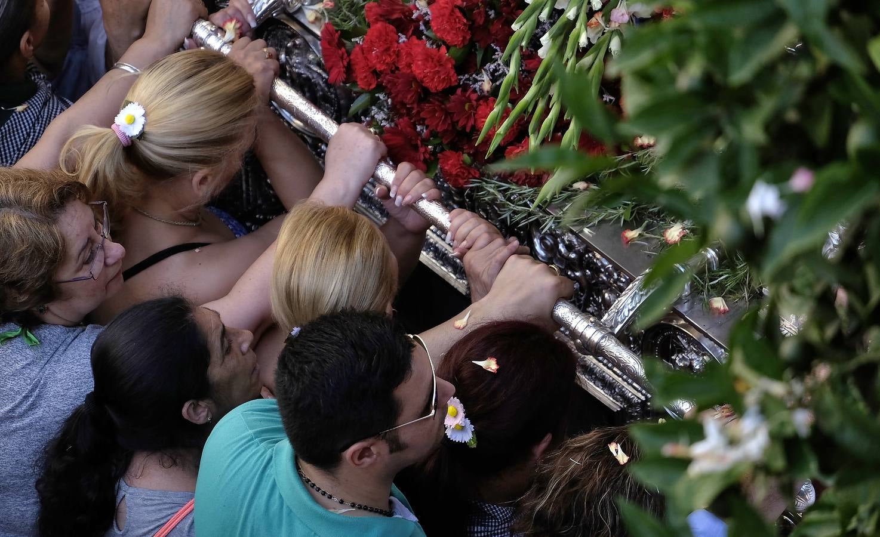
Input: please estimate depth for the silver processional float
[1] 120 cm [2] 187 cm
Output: [2]
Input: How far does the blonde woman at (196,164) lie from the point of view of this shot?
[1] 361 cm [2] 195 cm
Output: [2]
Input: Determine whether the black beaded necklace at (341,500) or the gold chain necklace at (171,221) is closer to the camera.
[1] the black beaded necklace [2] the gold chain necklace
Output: [1]
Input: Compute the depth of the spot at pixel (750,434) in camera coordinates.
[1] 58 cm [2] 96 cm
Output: [2]
